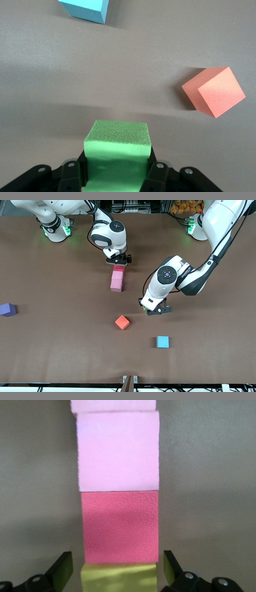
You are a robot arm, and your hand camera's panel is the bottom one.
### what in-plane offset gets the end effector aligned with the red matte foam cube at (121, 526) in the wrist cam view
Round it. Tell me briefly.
Just 0.00 metres right and 0.04 metres up.

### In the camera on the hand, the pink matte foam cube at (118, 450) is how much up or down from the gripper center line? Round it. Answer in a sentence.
Go 0.10 metres up.

